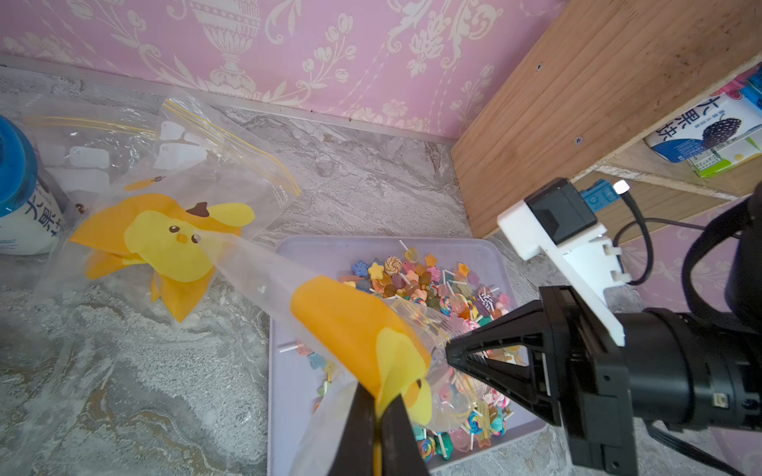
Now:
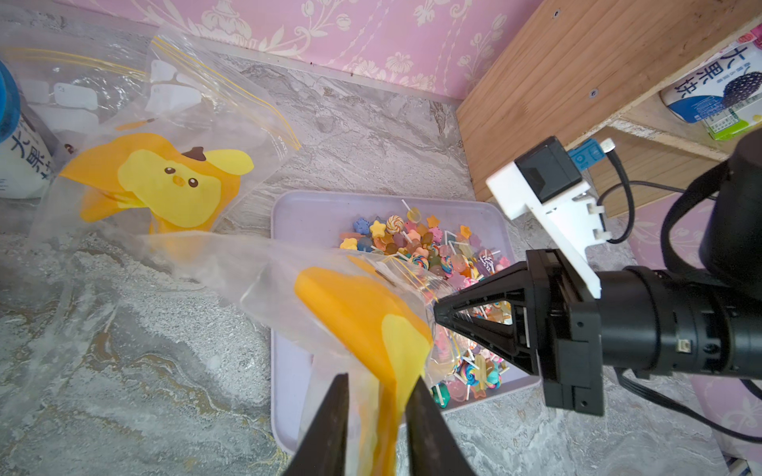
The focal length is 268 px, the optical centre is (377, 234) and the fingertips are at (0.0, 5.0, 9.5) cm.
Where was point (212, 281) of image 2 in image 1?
[210, 331]
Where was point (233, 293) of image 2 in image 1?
[232, 342]
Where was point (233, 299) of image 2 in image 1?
[231, 349]
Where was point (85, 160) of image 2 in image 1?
[94, 223]
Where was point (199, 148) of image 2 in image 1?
[203, 204]
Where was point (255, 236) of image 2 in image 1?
[255, 283]
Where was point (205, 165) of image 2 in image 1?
[208, 221]
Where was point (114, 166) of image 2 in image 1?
[121, 228]
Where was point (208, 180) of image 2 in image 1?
[210, 235]
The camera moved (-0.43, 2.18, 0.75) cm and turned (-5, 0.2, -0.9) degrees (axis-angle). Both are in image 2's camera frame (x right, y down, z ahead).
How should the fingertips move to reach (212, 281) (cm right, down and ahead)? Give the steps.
Same point in image 1: (210, 331)
Lens distortion: small, but non-square pixels can throw off triangulation
Depth ≈ 28.2 cm
Right of the camera ≈ -17.5 cm
Down from the camera ≈ 4.7 cm
Offset = (right, down, depth) − fingertips = (-17.5, 4.7, 28.2) − (0.0, 5.0, 9.5) = (-17.5, -0.3, 18.7) cm
If I closed now, would that point be between the fingertips? no
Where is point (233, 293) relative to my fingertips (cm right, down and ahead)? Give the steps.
Same point in image 1: (232, 342)
Lens distortion: small, but non-square pixels can throw off triangulation
Depth ≈ 28.4 cm
Right of the camera ≈ -15.3 cm
Down from the camera ≈ 5.9 cm
Offset = (right, down, depth) − fingertips = (-15.3, 5.9, 28.4) − (0.0, 5.0, 9.5) = (-15.3, 0.9, 18.9) cm
If I closed now, would that point be between the fingertips? no
